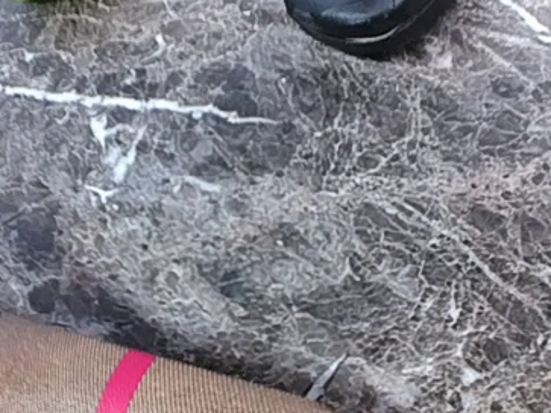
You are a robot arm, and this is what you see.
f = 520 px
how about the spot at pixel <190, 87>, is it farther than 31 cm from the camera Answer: nope
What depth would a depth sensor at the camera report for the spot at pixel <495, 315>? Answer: 15.3 cm
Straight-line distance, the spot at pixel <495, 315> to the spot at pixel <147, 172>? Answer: 14.6 cm
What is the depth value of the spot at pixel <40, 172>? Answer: 23.5 cm
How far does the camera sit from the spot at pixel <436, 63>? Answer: 20.0 cm
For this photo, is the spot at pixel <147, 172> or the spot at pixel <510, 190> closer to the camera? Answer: the spot at pixel <510, 190>
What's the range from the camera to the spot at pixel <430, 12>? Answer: 19.1 cm
